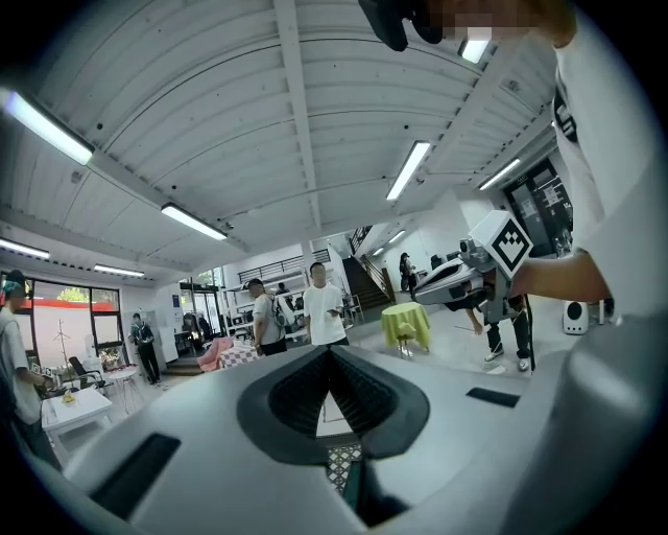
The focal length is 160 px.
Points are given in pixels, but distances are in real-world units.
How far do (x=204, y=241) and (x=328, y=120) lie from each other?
3.122 metres

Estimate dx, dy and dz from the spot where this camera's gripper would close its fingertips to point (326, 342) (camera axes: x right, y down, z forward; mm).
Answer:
(-59, 715, 1416)

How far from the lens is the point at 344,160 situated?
189.5 cm

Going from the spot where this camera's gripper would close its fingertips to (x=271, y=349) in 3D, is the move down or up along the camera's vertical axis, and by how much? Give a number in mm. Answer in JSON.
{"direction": "down", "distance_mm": 1018}

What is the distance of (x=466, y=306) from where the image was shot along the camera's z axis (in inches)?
8.07

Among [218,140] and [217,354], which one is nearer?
[218,140]

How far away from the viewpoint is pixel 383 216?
12.536 feet

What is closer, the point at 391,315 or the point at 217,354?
the point at 391,315

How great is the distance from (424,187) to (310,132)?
2.798m

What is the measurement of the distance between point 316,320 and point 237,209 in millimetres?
2108

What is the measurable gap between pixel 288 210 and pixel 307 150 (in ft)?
4.705

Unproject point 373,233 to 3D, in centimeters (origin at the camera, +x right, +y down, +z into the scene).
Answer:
(124.4, -100.9, 452.3)

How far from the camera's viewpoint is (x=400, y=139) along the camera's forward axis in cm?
164.1

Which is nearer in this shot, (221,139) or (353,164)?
(221,139)

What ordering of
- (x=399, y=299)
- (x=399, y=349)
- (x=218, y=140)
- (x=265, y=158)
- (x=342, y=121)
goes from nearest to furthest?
(x=218, y=140), (x=342, y=121), (x=265, y=158), (x=399, y=349), (x=399, y=299)

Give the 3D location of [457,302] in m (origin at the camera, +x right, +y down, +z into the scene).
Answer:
(0.205, 0.057, 0.212)

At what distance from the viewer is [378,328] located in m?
3.574

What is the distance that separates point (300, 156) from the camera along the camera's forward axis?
164.0 cm

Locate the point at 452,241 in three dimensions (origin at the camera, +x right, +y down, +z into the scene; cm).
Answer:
(313.4, -66.3, 345.6)

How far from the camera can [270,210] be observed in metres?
2.559

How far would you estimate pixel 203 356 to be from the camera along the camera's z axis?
2246mm

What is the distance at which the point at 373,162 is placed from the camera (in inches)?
79.99

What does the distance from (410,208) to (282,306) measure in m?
3.959

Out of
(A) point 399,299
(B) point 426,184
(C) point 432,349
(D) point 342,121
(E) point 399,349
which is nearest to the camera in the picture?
(D) point 342,121

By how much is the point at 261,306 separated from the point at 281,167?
5.783 feet

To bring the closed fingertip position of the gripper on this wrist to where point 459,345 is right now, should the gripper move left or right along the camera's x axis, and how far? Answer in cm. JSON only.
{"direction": "right", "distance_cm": 177.1}

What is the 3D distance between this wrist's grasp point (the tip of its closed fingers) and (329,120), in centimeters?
193.0
